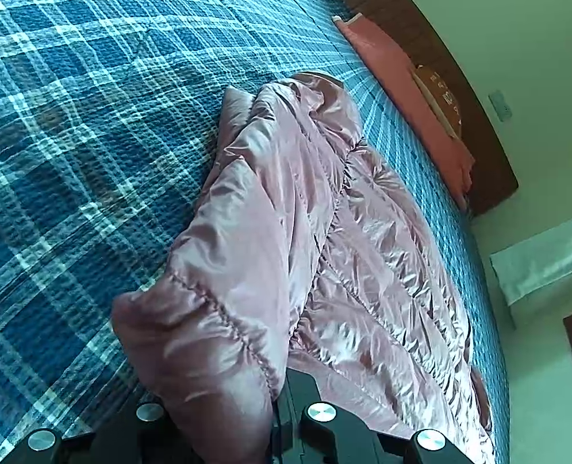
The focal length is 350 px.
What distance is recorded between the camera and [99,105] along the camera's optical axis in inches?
5.99

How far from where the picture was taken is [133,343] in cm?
8.2

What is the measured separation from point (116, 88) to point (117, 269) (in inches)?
4.16

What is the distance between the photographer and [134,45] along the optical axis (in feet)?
0.639

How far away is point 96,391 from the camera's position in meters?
0.098

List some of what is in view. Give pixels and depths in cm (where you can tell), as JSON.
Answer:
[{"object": "orange pillow", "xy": [410, 81], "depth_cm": 132.8}, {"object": "shiny pink puffer jacket", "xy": [324, 231]}, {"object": "dark wooden headboard", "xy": [438, 58], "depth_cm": 152.6}]

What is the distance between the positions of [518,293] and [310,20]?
3.259ft

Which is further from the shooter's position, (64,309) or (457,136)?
(457,136)

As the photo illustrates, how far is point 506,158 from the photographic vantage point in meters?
1.684

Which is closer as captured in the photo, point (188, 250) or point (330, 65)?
point (188, 250)

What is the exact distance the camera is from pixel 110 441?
0.200 feet

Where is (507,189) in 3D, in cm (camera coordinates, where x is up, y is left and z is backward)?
(26.4, -128.5, -175.1)

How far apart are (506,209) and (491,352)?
1.235m

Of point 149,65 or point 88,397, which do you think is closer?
point 88,397

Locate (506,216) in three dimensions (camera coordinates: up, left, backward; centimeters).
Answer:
(10.8, -124.4, -171.7)

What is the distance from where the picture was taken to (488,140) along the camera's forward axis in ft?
5.442

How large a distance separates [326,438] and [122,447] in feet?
0.152

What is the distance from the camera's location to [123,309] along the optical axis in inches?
3.25
